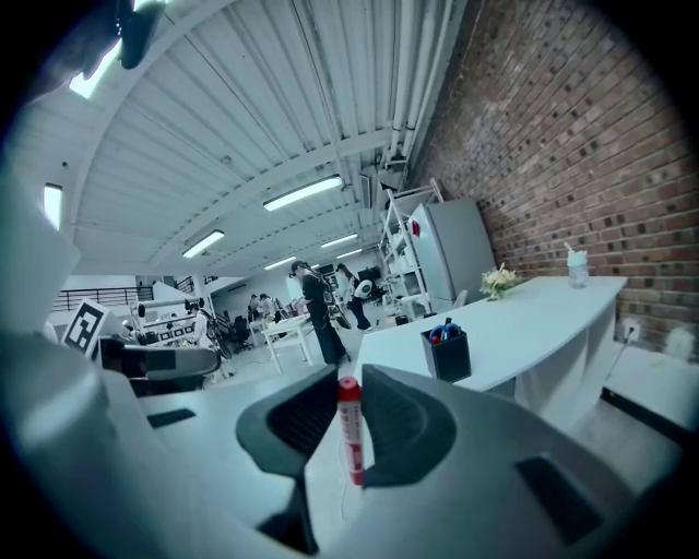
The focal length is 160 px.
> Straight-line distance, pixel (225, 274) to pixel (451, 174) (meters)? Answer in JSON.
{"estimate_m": 5.55}
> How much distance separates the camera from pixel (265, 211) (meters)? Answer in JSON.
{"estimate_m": 2.92}
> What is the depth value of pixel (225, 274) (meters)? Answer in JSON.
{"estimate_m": 4.14}
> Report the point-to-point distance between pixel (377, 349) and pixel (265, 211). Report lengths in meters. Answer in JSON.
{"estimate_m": 3.32}
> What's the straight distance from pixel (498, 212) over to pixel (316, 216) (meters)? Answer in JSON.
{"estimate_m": 3.65}
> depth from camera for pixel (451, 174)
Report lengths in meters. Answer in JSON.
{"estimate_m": 1.47}
